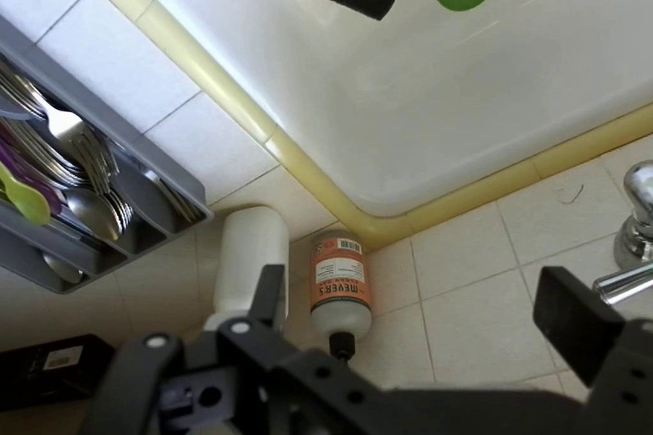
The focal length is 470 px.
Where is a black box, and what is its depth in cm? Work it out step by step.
Pixel: (46, 373)
Opposite edges: (6, 351), (15, 408)
Span in the image = sqrt((15 - 6)^2 + (408 - 351)^2) = 58 px
Physical span: about 9.4 cm
Distance from the camera = focal length * physical span / span in the image = 470 * 9.4 / 58 = 76.2 cm
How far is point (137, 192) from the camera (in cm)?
46.9
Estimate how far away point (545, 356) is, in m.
0.409
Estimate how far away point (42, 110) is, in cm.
39.8
